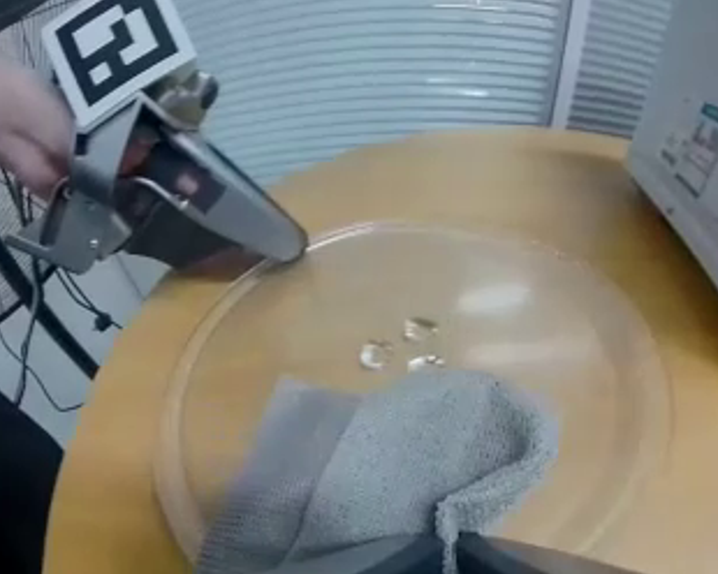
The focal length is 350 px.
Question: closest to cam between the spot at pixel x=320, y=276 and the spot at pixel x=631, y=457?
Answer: the spot at pixel x=631, y=457

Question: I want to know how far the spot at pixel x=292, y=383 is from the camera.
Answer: 0.164 meters

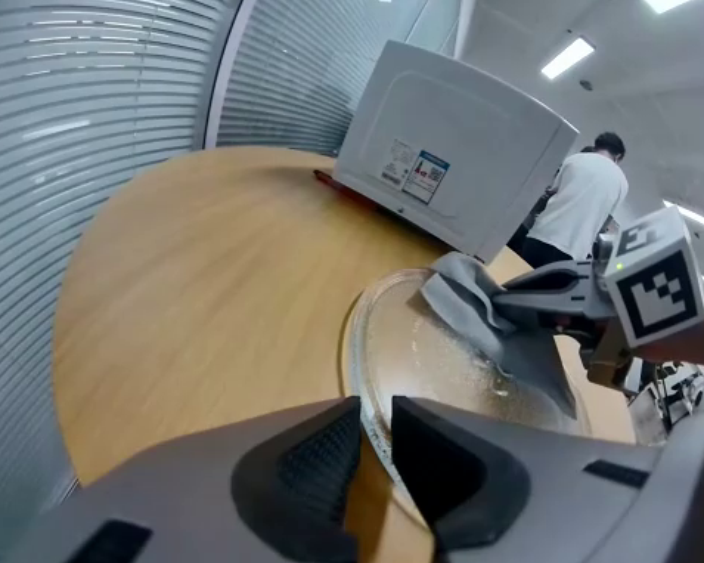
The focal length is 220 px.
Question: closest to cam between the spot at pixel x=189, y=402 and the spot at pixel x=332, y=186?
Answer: the spot at pixel x=189, y=402

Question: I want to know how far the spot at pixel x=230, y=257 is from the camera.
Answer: 0.167 meters

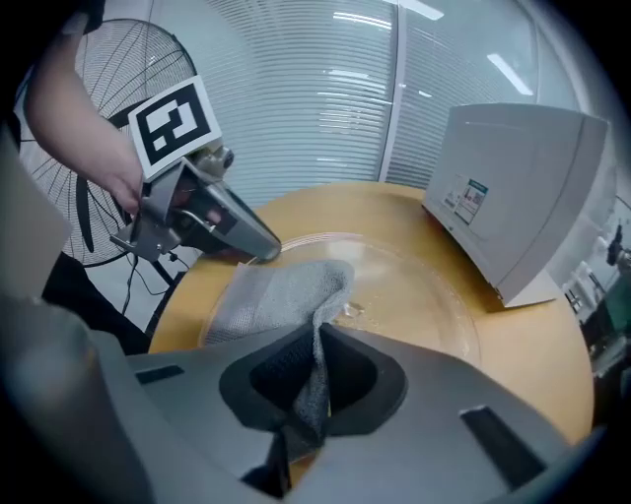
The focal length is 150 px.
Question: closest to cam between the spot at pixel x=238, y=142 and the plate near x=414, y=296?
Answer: the plate near x=414, y=296

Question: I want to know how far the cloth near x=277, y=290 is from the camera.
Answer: 0.127 meters

